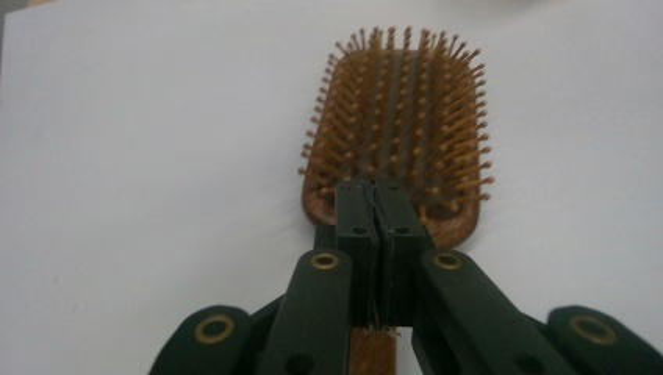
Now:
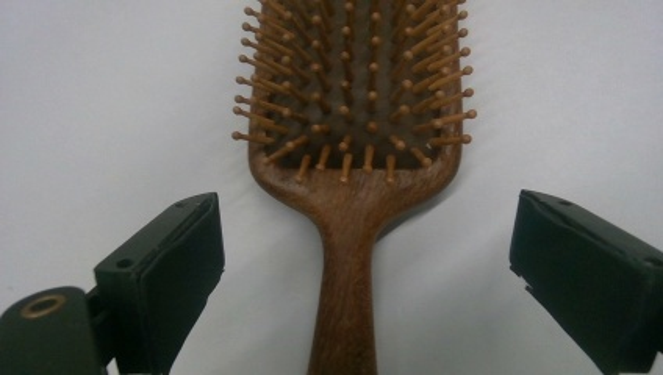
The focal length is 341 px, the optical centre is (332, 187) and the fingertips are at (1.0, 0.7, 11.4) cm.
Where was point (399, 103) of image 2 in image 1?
[434, 163]
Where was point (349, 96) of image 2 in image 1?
[397, 152]
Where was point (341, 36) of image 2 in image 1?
[396, 110]
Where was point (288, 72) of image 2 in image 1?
[352, 130]
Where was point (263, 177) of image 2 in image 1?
[313, 211]
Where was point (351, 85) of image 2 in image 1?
[399, 144]
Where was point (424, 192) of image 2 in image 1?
[448, 239]
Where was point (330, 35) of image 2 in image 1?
[388, 108]
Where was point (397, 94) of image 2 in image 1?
[433, 158]
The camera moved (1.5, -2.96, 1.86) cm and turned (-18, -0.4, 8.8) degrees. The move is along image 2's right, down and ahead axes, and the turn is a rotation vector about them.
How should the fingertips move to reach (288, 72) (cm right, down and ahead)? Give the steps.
Match in image 1: (352, 130)
Lens distortion: small
Corrected for the turn = (352, 130) rotated by (18, 0.4, -8.8) degrees = (338, 7)
Shift in y = 7 - 72 = -65 px
Pixels from centre = 7 - 187 = -180 px
Depth = (focal length * move down - pixels from centre * move ahead) / shift = (341 * (-2.96) - (-180) * 1.86) / (-65) = (-1009.36 - (-334.8)) / (-65) = -674.56 / (-65) = 10.4 cm
Right of the camera = (x - centre x) * depth / focal length = (288 - 332) * 10.4 / 341 = -1.3 cm
Down from the camera = (y - centre y) * depth / focal length = (72 - 187) * 10.4 / 341 = -3.5 cm
From the fingertips = (right, down, depth) - fingertips = (-1.3, -3.5, 10.4) - (1.0, 0.7, 11.4) = (-2.3, -4.2, -1.0) cm
Is that point where the fingertips would close? no
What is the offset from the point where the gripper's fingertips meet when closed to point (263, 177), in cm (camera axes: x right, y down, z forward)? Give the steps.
Match in image 1: (313, 211)
Lens distortion: small
Corrected for the turn = (313, 211) rotated by (18, 0.4, -8.8) degrees = (310, 105)
Shift in y = 105 - 177 = -72 px
Pixels from centre = 105 - 187 = -82 px
Depth = (focal length * move down - pixels from centre * move ahead) / shift = (341 * (-2.96) - (-82) * 1.86) / (-72) = (-1009.36 - (-152.52)) / (-72) = -856.84 / (-72) = 11.9 cm
Right of the camera = (x - centre x) * depth / focal length = (263 - 332) * 11.9 / 341 = -2.4 cm
Down from the camera = (y - centre y) * depth / focal length = (177 - 187) * 11.9 / 341 = -0.3 cm
From the fingertips = (right, down, depth) - fingertips = (-2.4, -0.3, 11.9) - (1.0, 0.7, 11.4) = (-3.4, -1.0, 0.5) cm
Is that point where the fingertips would close? maybe
